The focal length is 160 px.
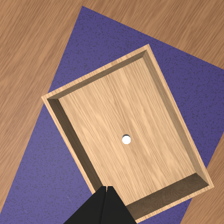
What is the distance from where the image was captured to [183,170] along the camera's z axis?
1.059 ft

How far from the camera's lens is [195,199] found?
32.9 cm

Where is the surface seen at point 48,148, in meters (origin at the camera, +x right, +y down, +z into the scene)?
(-0.129, 0.076, 0.338)

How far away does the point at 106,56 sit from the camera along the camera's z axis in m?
0.317

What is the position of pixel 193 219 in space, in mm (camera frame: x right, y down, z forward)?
(177, 232, 333)

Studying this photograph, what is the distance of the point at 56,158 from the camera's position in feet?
1.110

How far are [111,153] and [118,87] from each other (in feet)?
0.437

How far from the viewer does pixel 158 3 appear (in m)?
0.304

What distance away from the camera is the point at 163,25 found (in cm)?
30.7

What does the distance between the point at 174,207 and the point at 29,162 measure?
0.320 m

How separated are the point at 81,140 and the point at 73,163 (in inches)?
2.00

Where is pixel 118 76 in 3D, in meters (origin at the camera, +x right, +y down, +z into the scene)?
(0.013, -0.070, 0.316)

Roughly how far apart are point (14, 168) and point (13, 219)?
109 mm

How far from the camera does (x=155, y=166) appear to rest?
0.325m

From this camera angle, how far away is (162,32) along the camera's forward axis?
0.308 meters

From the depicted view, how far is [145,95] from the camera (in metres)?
0.316
